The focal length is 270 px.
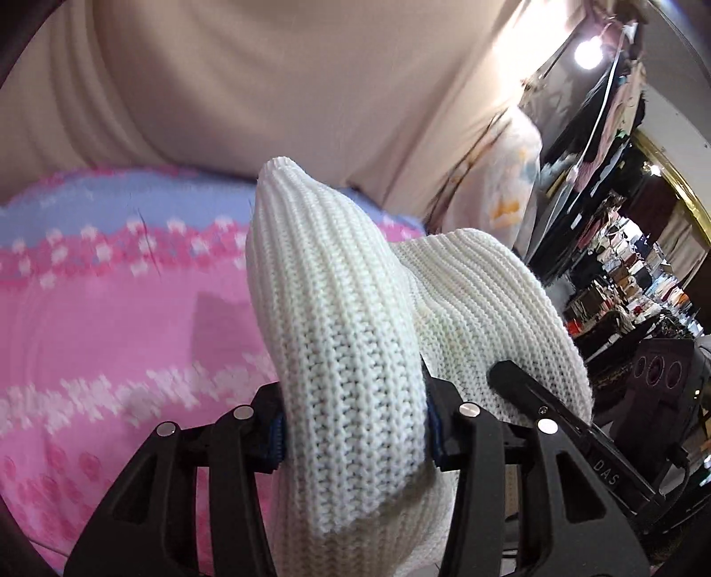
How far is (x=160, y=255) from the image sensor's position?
378 mm

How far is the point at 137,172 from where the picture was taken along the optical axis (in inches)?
17.94

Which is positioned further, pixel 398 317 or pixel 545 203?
pixel 545 203

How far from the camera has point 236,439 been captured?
64 mm

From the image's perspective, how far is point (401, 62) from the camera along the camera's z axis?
45.0cm

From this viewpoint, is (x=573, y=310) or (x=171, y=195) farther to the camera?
(x=573, y=310)

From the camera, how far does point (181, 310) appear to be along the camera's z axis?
1.137 feet

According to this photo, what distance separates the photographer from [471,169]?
0.786m

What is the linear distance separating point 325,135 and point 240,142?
0.647 feet

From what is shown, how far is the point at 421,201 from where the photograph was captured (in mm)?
849

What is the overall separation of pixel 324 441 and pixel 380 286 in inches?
2.26

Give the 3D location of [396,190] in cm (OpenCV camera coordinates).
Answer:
(11.4, -29.7, 75.8)

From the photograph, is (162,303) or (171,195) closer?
(162,303)

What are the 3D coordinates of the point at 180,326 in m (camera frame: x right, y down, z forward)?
(-0.254, 0.050, 0.330)

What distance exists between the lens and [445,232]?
2.797ft

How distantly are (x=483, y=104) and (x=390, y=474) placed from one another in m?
0.954

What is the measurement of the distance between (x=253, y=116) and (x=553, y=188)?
969 millimetres

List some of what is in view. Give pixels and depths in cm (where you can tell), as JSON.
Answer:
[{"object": "pale printed pillow", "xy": [502, 178], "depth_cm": 73.3}, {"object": "pink rose-patterned bedspread", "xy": [111, 329]}, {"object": "cream knitted sweater", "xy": [338, 337], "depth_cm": 8.5}]
